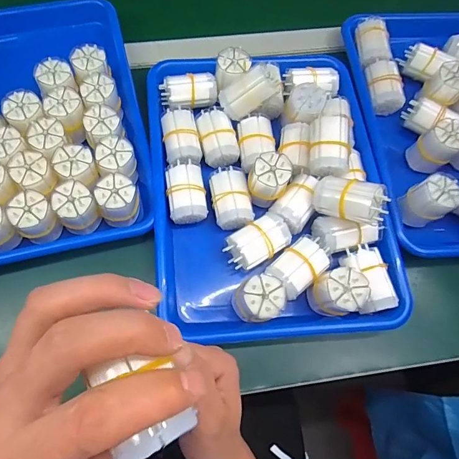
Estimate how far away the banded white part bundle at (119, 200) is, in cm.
39.2
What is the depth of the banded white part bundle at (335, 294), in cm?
36.2
